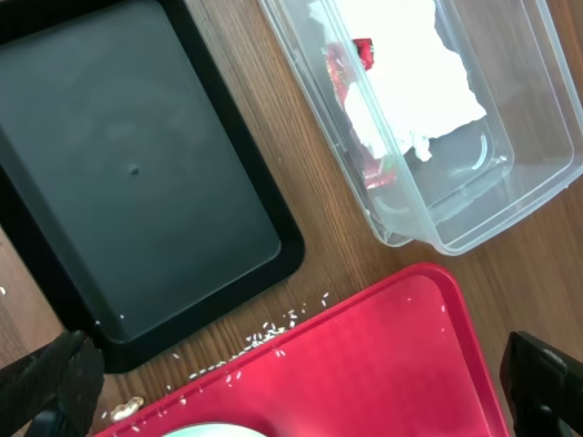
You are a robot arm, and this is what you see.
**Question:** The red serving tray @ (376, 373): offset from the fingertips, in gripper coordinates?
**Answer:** 7 cm to the right, then 26 cm down, then 23 cm forward

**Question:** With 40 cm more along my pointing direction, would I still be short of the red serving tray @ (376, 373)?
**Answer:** no

